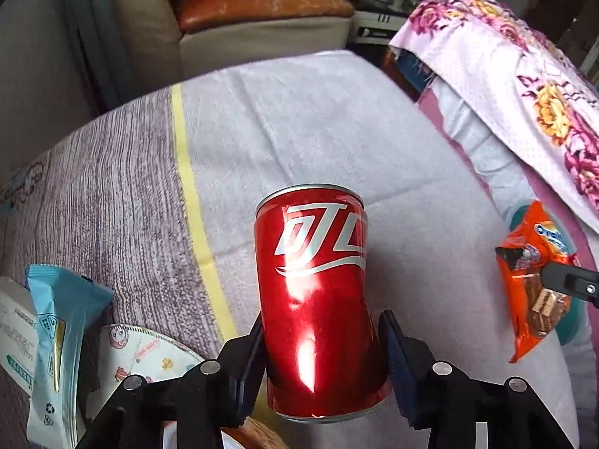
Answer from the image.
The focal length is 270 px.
Which side, right or left, should the arm veer to deliberately nudge the orange snack wrapper?
right
If this photo were printed across a two-page spread, which page would the orange snack wrapper be on, left or right?
right
